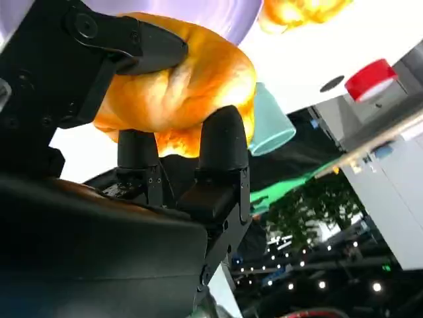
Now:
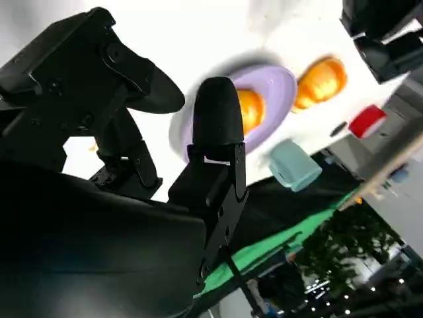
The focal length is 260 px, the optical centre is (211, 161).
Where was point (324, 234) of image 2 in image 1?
[296, 196]
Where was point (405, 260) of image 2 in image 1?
[363, 227]
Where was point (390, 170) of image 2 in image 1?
[374, 145]
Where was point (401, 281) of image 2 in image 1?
[355, 244]
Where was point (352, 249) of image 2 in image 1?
[319, 213]
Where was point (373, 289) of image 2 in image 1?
[329, 248]
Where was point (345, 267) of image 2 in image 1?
[308, 229]
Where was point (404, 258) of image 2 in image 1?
[363, 225]
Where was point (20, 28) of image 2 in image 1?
out of view
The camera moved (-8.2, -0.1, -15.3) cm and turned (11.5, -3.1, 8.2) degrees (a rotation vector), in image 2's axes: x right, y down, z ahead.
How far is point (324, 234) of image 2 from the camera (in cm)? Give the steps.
In image 1: (296, 196)
Lens distortion: small
Corrected for the turn = (296, 196) rotated by (-11.5, 3.1, -8.2) degrees = (324, 238)
Parallax in y = 238 - 234 = 4 px, too small to triangulate
Depth ≈ 420.8 cm
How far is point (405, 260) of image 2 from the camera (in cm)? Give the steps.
In image 1: (363, 227)
Lens distortion: small
Corrected for the turn = (363, 227) rotated by (-11.5, 3.1, -8.2) degrees = (407, 263)
Parallax in y = 263 - 260 = 3 px, too small to triangulate
Depth ≈ 417.7 cm
